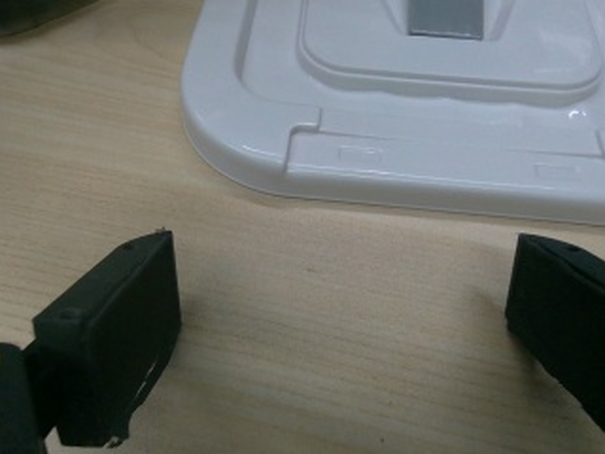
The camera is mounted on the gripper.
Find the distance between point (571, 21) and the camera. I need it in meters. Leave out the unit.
0.14
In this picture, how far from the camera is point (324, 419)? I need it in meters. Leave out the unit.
0.09
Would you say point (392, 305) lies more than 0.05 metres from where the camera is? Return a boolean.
true
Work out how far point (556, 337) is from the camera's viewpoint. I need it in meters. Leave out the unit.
0.07
